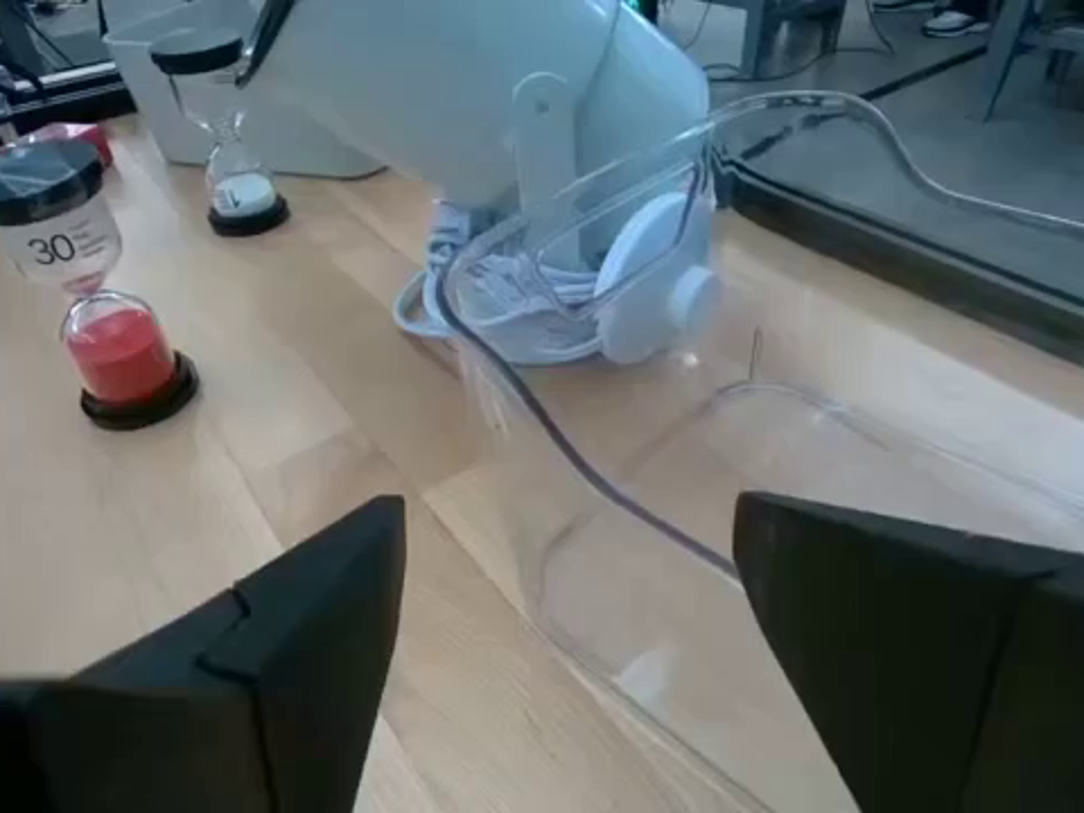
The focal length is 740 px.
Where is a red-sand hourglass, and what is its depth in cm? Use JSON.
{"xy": [28, 188], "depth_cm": 23.7}
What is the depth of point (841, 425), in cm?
27.3
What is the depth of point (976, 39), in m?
3.38
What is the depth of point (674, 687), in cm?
19.9
